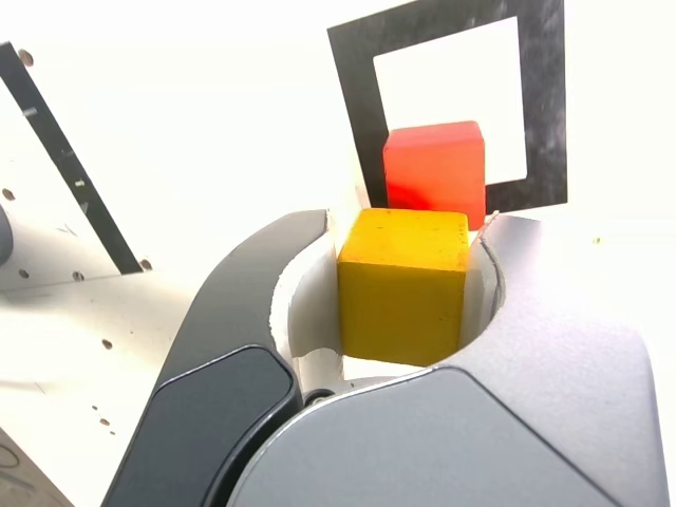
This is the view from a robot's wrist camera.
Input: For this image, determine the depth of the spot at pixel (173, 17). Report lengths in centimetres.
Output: around 19.8 cm
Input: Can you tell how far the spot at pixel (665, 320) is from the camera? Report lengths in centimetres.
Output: around 22.2 cm
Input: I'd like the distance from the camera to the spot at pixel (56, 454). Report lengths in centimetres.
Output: around 46.6 cm
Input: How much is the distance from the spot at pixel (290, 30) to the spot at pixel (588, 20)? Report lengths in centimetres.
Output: around 12.5 cm
